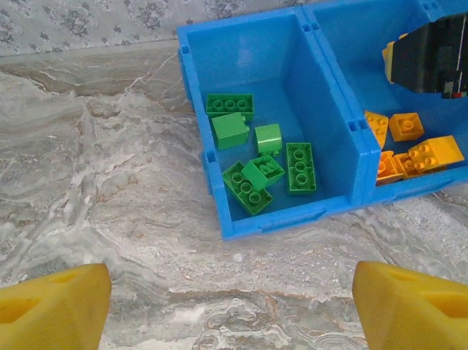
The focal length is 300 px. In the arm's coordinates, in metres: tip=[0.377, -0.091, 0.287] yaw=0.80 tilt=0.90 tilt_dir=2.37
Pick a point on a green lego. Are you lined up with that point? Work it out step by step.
Green lego: at (255, 200)
Where the gripper would land if lowered straight down: (228, 302)
Error right in the picture: about 0.032 m
Error up in the picture: about 0.112 m
Picture right, in the arm's axes = (cos(yaw), sin(yaw)) = (cos(0.80), sin(0.80)) = (0.697, 0.717)
Picture up, in the arm's axes = (-sin(yaw), cos(yaw)) = (-0.717, 0.697)
Move = error right * picture right + error up * picture up = 0.032 * (0.697, 0.717) + 0.112 * (-0.717, 0.697) = (-0.058, 0.101) m
Target = tip + move = (0.377, -0.091) + (-0.058, 0.101) = (0.319, 0.010) m
Length of the move = sqrt((-0.058)^2 + 0.101^2) = 0.116 m
Lined up (within 0.02 m)? 0.116 >= 0.02, so no
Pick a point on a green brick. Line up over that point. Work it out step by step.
Green brick: at (262, 171)
Where the gripper would land if lowered straight down: (228, 302)
Error right in the picture: about 0.038 m
Error up in the picture: about 0.139 m
Picture right, in the arm's axes = (cos(yaw), sin(yaw)) = (cos(0.80), sin(0.80)) = (0.697, 0.717)
Picture up, in the arm's axes = (-sin(yaw), cos(yaw)) = (-0.717, 0.697)
Move = error right * picture right + error up * picture up = 0.038 * (0.697, 0.717) + 0.139 * (-0.717, 0.697) = (-0.073, 0.124) m
Target = tip + move = (0.377, -0.091) + (-0.073, 0.124) = (0.304, 0.033) m
Length of the move = sqrt((-0.073)^2 + 0.124^2) = 0.144 m
Lined up before moving (within 0.02 m)? 0.144 >= 0.02, so no
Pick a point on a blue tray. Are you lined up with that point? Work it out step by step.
Blue tray: at (308, 60)
Where the gripper would land if lowered straight down: (228, 302)
Error right in the picture: about 0.091 m
Error up in the picture: about 0.253 m
Picture right, in the arm's axes = (cos(yaw), sin(yaw)) = (cos(0.80), sin(0.80)) = (0.697, 0.717)
Picture up, in the arm's axes = (-sin(yaw), cos(yaw)) = (-0.717, 0.697)
Move = error right * picture right + error up * picture up = 0.091 * (0.697, 0.717) + 0.253 * (-0.717, 0.697) = (-0.118, 0.242) m
Target = tip + move = (0.377, -0.091) + (-0.118, 0.242) = (0.259, 0.151) m
Length of the move = sqrt((-0.118)^2 + 0.242^2) = 0.269 m
Lined up (within 0.02 m)? 0.269 >= 0.02, so no
